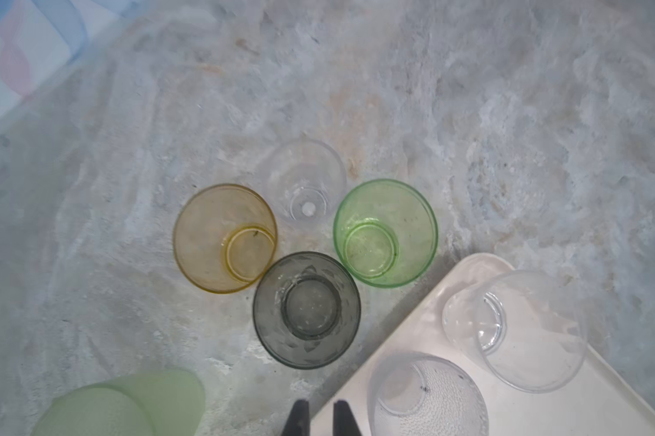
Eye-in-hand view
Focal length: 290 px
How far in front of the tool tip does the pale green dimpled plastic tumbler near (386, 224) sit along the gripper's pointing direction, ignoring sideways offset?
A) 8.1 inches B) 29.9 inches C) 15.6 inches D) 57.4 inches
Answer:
A
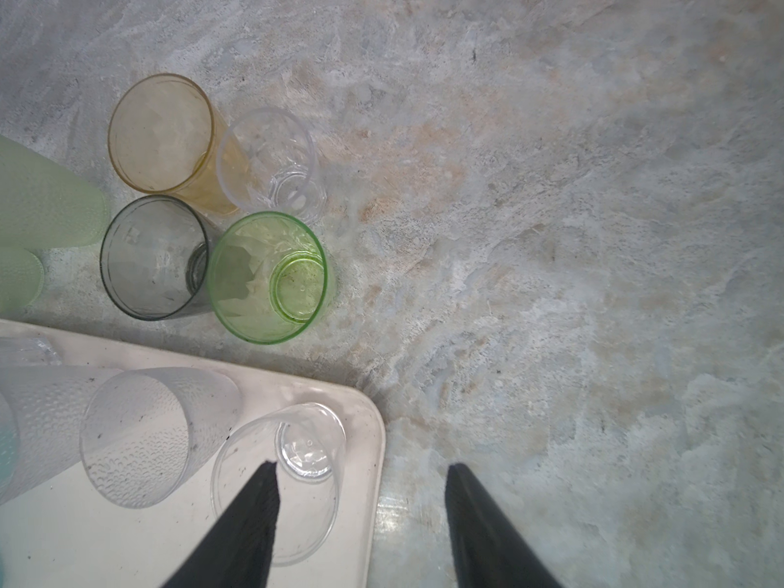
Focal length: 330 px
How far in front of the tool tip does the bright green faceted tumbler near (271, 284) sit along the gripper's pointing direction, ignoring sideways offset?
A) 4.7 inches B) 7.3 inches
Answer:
B
